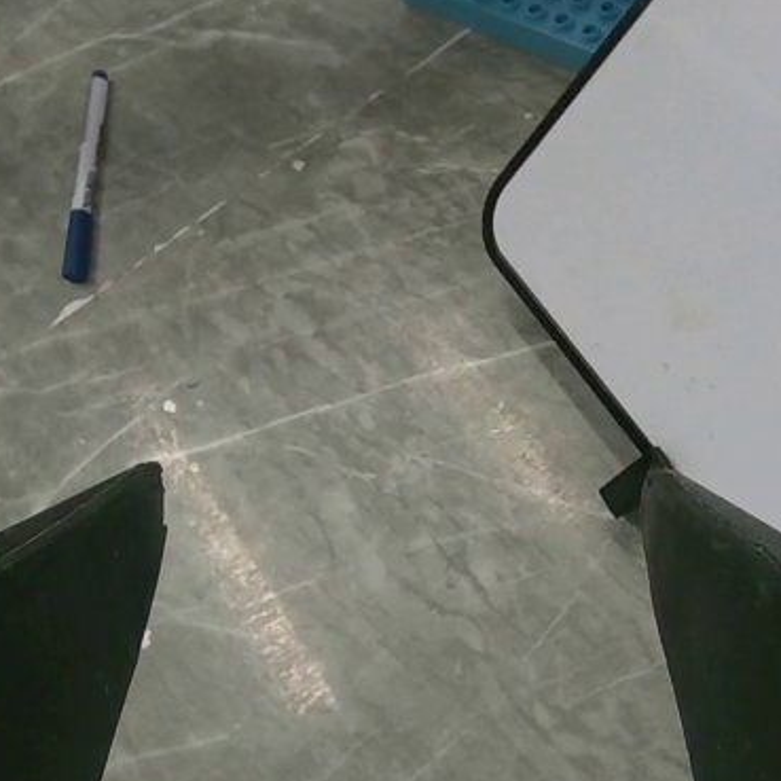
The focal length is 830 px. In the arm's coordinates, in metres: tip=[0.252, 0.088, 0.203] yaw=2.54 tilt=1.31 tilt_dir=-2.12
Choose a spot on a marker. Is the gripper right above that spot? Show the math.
Marker: at (77, 267)
Going straight down, the gripper lands at: (517, 639)
Error right in the picture ≈ -0.223 m
Error up in the picture ≈ 0.192 m
Picture right, in the arm's axes = (cos(yaw), sin(yaw)) = (cos(2.54), sin(2.54)) = (-0.824, 0.566)
Picture up, in the arm's axes = (-sin(yaw), cos(yaw)) = (-0.566, -0.824)
Move = error right × picture right + error up × picture up = -0.223 × (-0.824, 0.566) + 0.192 × (-0.566, -0.824) = (0.075, -0.284) m
Target = tip + move = (0.252, 0.088) + (0.075, -0.284) = (0.327, -0.196) m
Length of the move = √(0.075² + (-0.284)²) = 0.294 m
Lined up (within 0.02 m)? 0.294 ≥ 0.02, so no
